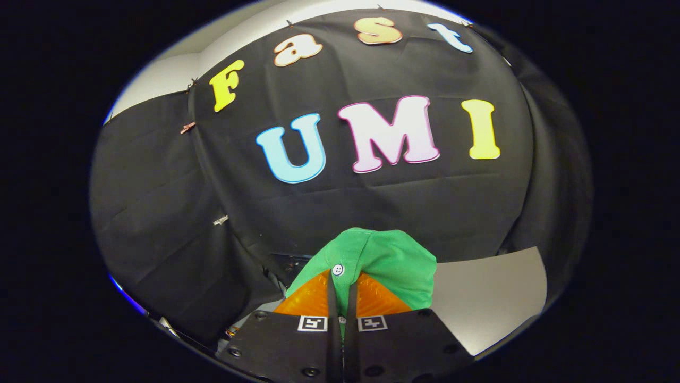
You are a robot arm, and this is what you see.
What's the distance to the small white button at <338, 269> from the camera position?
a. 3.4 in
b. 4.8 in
b
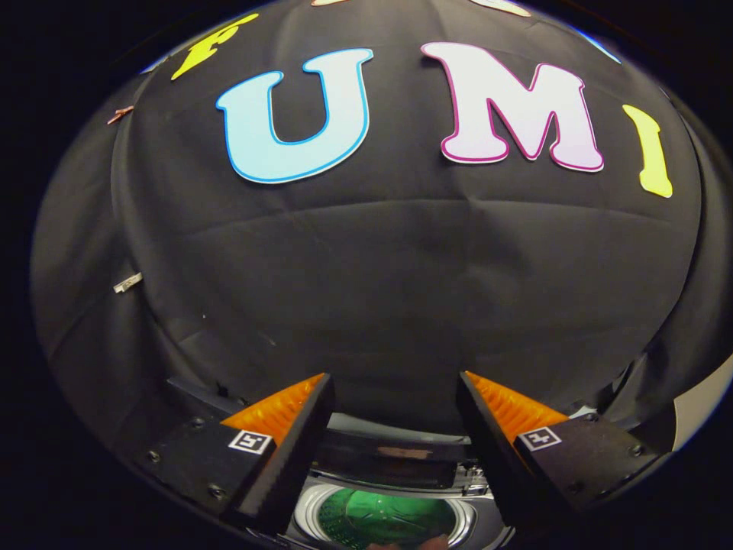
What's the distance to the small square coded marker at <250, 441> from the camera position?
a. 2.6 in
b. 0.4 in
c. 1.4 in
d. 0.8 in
a
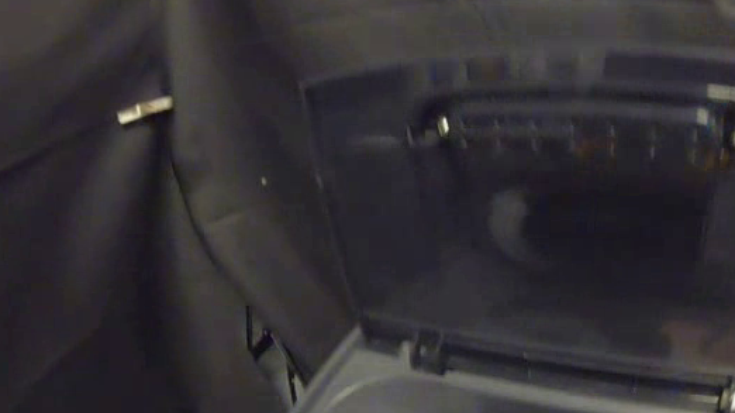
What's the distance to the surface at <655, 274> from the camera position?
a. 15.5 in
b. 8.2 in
b
